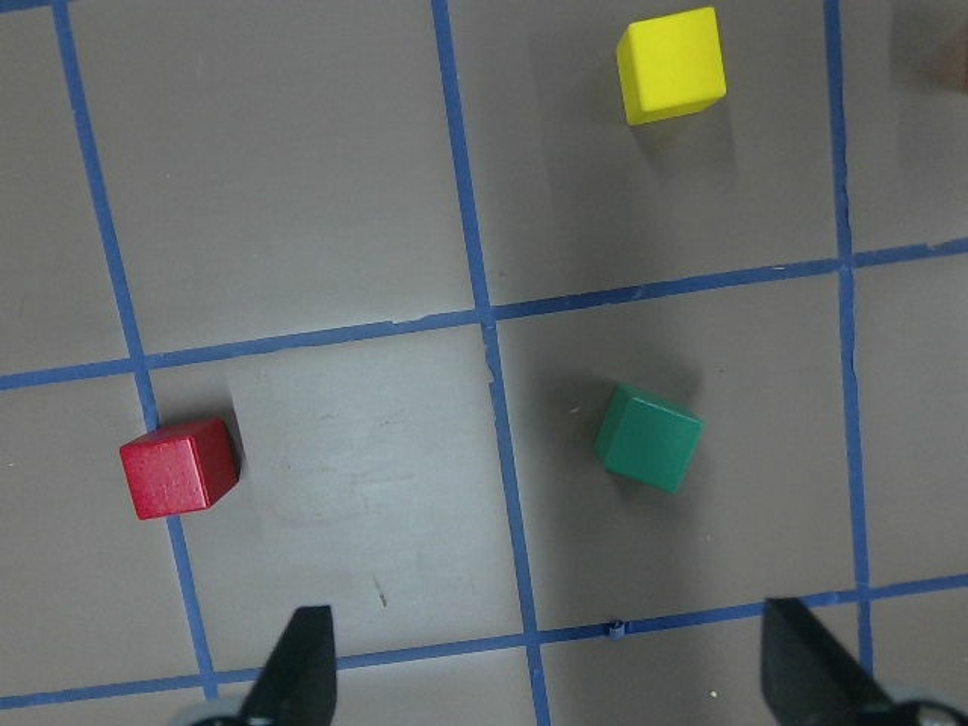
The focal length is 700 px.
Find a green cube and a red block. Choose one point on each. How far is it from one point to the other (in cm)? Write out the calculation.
Green cube: pixel (646, 442), depth ≈ 43.0 cm
Red block: pixel (179, 468), depth ≈ 44.0 cm
Gap across the image ≈ 29.1 cm
Depth gap = 44.0 − 43.0 = 1.0 cm
Distance = √(gap across the image² + depth gap²) = √(29.1² + 1.0²) = 29.1 cm
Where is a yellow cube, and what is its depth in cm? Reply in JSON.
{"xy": [670, 56], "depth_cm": 39.7}
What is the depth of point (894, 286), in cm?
46.7
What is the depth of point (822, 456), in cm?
48.6
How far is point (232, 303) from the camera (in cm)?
47.2
